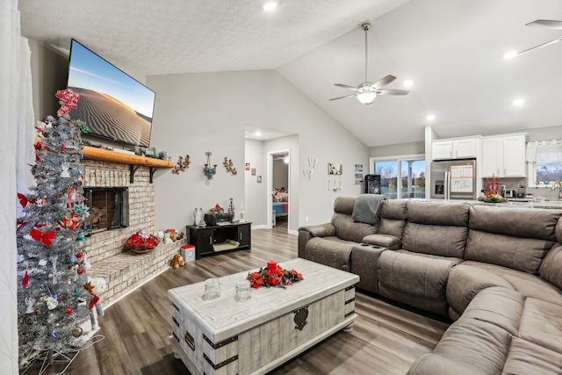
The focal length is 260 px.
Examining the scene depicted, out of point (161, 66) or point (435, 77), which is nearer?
point (161, 66)

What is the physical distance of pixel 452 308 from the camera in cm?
224

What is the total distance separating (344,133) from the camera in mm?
7477

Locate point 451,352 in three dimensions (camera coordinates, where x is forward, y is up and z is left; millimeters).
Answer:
(1195, -751, -777)

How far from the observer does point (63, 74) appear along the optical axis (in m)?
2.89

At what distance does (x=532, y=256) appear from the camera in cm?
231

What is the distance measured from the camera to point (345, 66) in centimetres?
518

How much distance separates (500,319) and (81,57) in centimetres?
400

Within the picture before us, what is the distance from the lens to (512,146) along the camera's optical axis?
547 centimetres

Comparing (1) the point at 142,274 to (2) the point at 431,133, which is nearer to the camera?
(1) the point at 142,274

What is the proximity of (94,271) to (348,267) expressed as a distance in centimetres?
277

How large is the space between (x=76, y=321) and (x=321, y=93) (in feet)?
19.5

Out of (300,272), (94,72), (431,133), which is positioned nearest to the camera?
(300,272)

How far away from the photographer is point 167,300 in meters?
2.78

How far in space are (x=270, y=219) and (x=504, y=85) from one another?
18.6 feet

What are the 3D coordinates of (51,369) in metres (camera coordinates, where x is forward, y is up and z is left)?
(1.75, -1.21, 1.53)

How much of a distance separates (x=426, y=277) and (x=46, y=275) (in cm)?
299

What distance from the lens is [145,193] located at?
4.05 m

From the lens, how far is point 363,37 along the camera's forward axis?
14.6ft

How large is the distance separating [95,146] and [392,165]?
7.39 m

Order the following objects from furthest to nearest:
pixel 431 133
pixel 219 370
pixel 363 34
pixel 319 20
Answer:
1. pixel 431 133
2. pixel 363 34
3. pixel 319 20
4. pixel 219 370

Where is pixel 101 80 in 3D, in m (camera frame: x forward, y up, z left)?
(2.90, 1.18, 1.98)

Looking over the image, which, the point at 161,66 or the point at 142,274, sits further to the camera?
the point at 161,66
